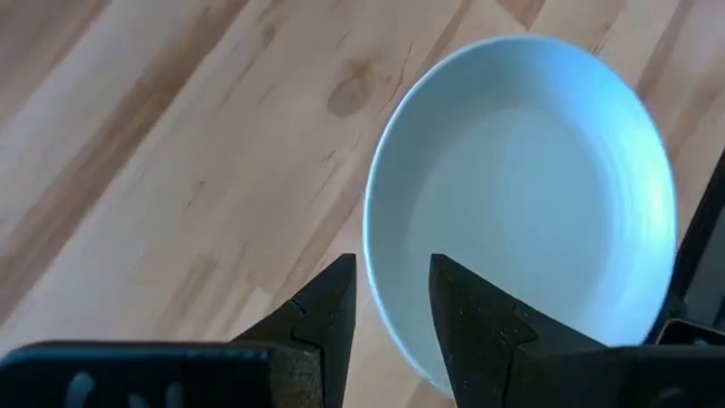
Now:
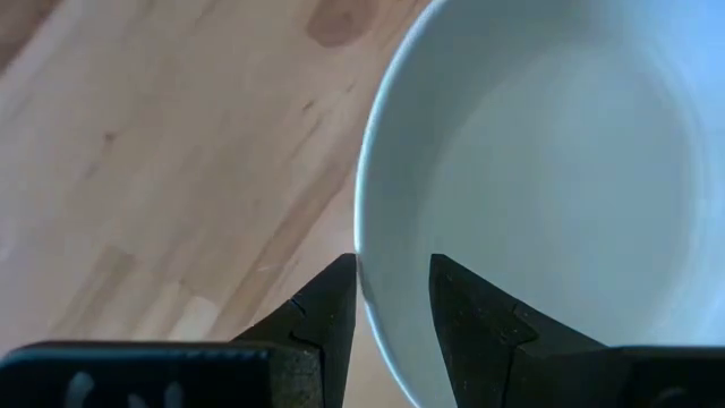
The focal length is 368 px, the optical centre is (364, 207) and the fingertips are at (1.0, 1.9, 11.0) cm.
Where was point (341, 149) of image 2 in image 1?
[351, 186]
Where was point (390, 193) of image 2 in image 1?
[387, 215]
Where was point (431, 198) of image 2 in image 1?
[415, 219]
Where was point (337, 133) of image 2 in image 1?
[348, 176]
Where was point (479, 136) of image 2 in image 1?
[447, 174]
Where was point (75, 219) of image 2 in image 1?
[178, 237]
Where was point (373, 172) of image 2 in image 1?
[376, 199]
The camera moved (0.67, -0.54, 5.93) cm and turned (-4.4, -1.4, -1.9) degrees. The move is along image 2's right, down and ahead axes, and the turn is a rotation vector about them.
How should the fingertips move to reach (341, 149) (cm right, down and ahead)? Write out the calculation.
Same point in image 1: (351, 186)
Lens distortion: small
With the camera's turn undone = (351, 186) rotated by (4.4, 1.4, 1.9) degrees = (361, 157)
Disparity in x = 361 - 341 = 20 px
Pixels from centre = 361 - 364 = -3 px
Depth = (focal length · move right - pixels from centre · move ahead) / disparity = (368 · 0.67 - (-3) · 5.93) / 20 = (246.56 - (-17.79)) / 20 = 264.35 / 20 = 13.2 cm
Right of the camera = (x - centre x) · depth / focal length = (341 - 364) · 13.2 / 368 = -0.8 cm
Down from the camera = (y - centre y) · depth / focal length = (149 - 207) · 13.2 / 368 = -2.1 cm
From the fingertips = (right, down, depth) - fingertips = (-0.8, -2.1, 13.2) - (1.0, 1.9, 11.0) = (-1.8, -4.0, 2.2) cm
Between the fingers? no
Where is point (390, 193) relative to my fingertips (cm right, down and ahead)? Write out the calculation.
Same point in image 1: (387, 215)
Lens distortion: small
With the camera's turn undone = (387, 215) rotated by (4.4, 1.4, 1.9) degrees = (396, 188)
Disparity in x = 396 - 390 = 6 px, too small to triangulate
Depth by eye ≈ 12.2 cm
Right of the camera = (x - centre x) · depth / focal length = (390 - 364) · 12.2 / 368 = 0.9 cm
Down from the camera = (y - centre y) · depth / focal length = (193 - 207) · 12.2 / 368 = -0.5 cm
From the fingertips = (right, down, depth) - fingertips = (0.9, -0.5, 12.2) - (1.0, 1.9, 11.0) = (-0.1, -2.4, 1.2) cm
Between the fingers? no
